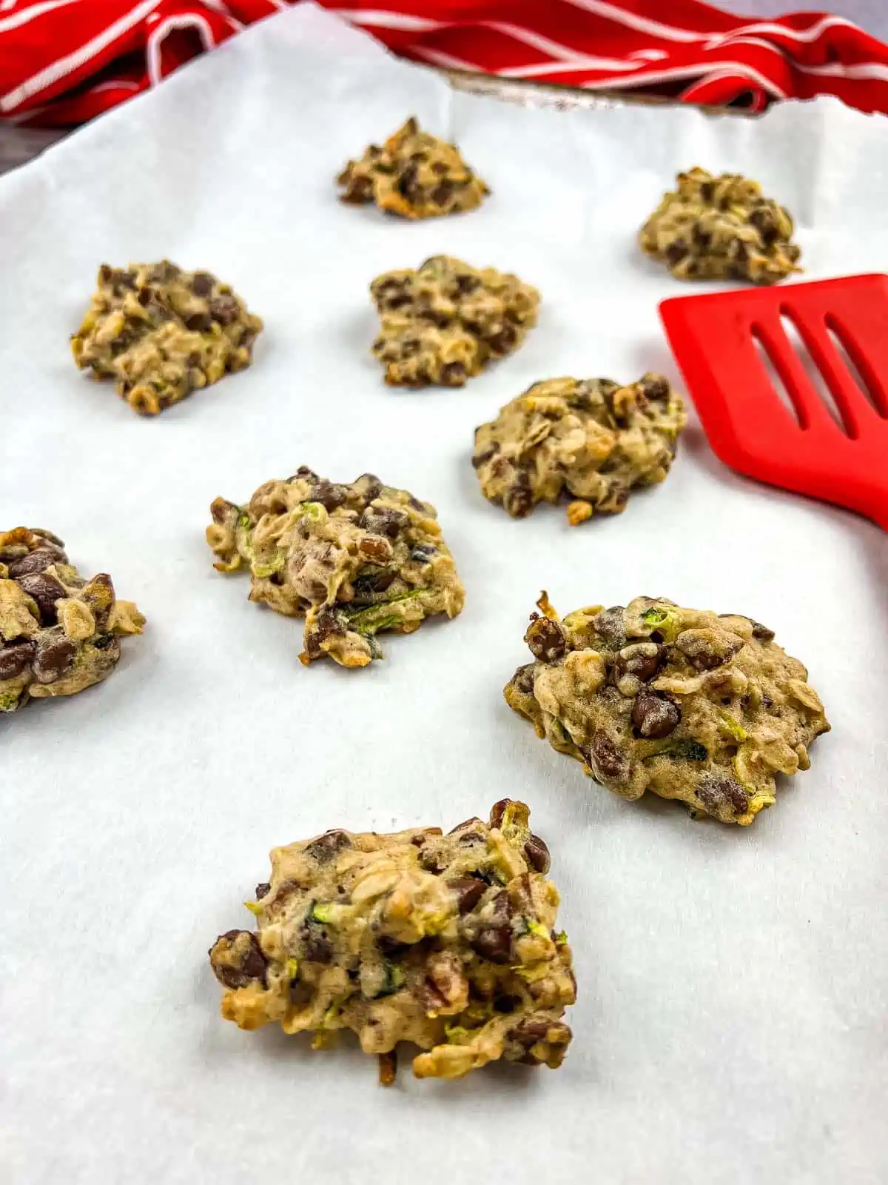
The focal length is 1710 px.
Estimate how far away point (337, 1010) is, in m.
0.294
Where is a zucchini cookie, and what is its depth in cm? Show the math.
Position in the image: (408, 945)
Opposite edges: (213, 945), (568, 948)
Size in pixels = √((568 − 213)² + (948 − 945)²) = 355 px
Physical size ≈ 6.1 cm
Distance from the camera = focal length × physical size / size in pixels = 1710 × 6.1 / 355 = 29.4 cm
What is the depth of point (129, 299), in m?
0.415
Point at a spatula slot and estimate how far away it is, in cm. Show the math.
Position in the image: (816, 373)
Opposite edges: (781, 306), (852, 438)
Size in pixels = √((852 − 781)² + (438 − 306)²) = 150 px
Physical size ≈ 3.6 cm
Distance from the camera = focal length × physical size / size in pixels = 1710 × 3.6 / 150 = 41.0 cm
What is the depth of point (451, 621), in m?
0.363
